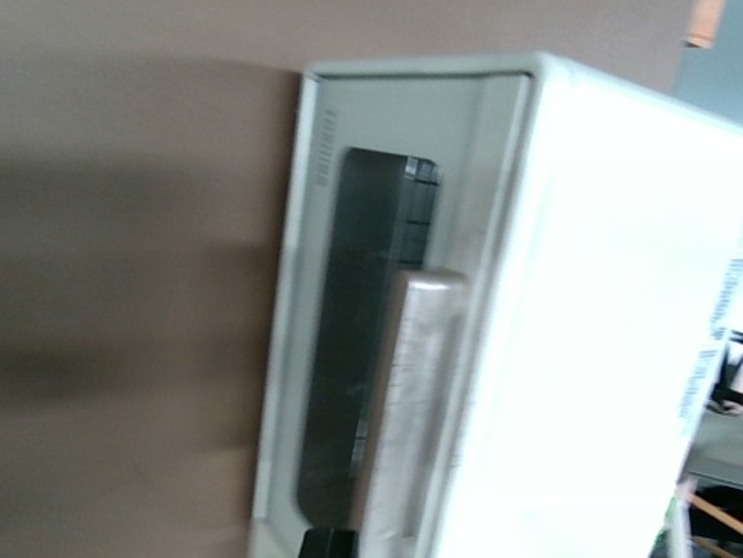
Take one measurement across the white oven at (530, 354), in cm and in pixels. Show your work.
True span ≈ 26.6 cm
Opposite edges: (280, 289), (704, 399)
Span in the image = √((704 − 280)² + (399 − 289)²) = 438 px
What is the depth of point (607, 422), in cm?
30.1
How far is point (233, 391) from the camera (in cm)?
40.9
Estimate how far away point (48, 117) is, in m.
0.294
